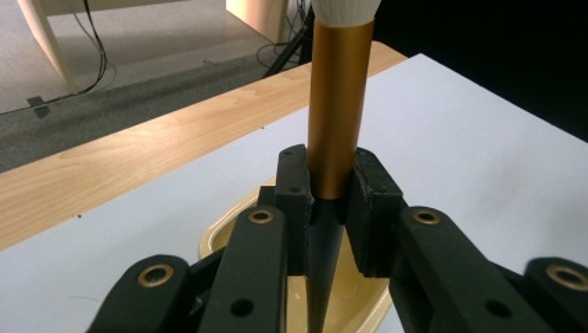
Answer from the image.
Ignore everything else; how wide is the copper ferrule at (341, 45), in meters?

~0.014 meters

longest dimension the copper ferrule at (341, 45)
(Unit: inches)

~1.9 inches

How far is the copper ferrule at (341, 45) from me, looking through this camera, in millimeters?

~75 millimeters

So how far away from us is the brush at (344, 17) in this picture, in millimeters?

~71 millimeters

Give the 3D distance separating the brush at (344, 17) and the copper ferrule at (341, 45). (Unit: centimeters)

~0.6 centimeters

